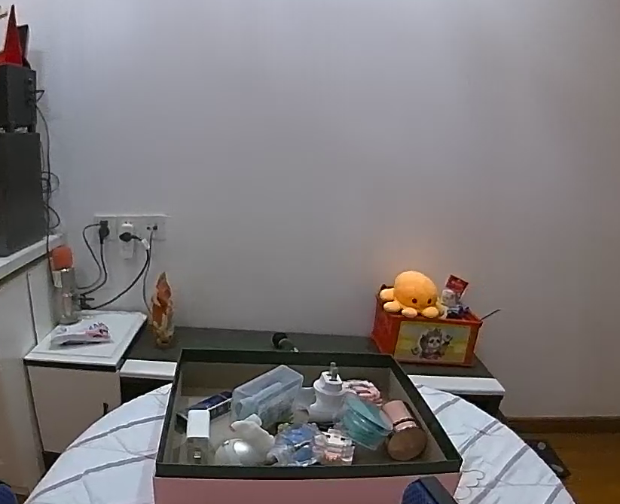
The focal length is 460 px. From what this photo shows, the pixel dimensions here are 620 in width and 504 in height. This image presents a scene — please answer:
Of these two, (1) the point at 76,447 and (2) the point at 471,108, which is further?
(2) the point at 471,108

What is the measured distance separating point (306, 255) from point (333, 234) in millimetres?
114

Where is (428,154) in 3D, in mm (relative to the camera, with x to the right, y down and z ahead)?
(416, -346, 1558)

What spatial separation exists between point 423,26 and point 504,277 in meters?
0.942

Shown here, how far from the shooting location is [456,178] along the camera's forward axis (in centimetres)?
158.5

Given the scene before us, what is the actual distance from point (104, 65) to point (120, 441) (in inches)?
53.09

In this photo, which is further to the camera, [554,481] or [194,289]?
[194,289]

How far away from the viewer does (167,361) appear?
1301 millimetres

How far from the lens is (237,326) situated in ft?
5.237

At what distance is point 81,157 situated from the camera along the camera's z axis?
142.4 cm

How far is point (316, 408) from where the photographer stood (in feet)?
1.639

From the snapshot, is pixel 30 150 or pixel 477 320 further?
pixel 477 320

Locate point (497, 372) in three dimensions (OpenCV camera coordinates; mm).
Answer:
(785, 444, 1750)

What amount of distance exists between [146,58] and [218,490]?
142.2 cm

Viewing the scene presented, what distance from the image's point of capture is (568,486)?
145.8 centimetres

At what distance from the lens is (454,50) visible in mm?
1498

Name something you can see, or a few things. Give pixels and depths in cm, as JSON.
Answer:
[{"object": "tray", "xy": [307, 497], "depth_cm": 35.8}]

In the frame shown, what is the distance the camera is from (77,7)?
4.326 ft
